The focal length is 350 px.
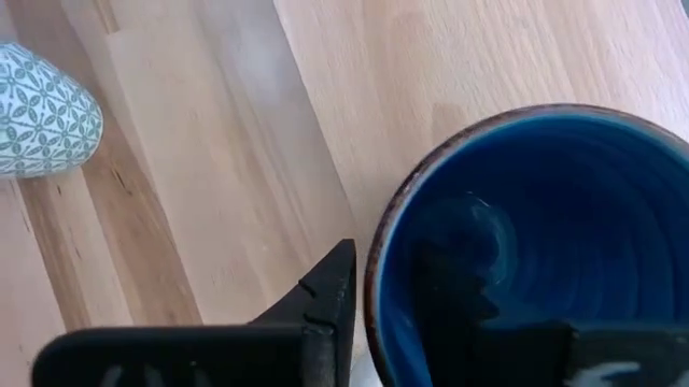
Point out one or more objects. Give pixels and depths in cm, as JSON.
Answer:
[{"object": "glossy round blue ceramic mug", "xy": [538, 247], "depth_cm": 14.6}]

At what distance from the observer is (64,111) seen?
0.191m

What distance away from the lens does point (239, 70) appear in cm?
22.7

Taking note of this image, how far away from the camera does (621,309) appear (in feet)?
0.371

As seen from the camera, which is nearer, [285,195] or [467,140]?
[467,140]

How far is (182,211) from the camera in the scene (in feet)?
0.739

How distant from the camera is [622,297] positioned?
0.114 meters

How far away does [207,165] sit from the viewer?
226 millimetres

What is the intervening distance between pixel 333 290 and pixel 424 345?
3.4 cm

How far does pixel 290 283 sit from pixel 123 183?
0.128 m

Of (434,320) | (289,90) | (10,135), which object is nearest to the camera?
(434,320)

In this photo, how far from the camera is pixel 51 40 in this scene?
232 mm

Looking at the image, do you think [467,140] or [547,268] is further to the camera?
[547,268]

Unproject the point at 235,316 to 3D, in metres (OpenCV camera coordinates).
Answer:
(-0.074, 0.078, 0.222)

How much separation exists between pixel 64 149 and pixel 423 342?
0.737ft

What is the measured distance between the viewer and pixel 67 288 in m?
0.226

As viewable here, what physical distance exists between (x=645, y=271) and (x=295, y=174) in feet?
0.577

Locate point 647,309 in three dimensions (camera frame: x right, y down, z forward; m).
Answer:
(0.091, 0.035, 0.106)
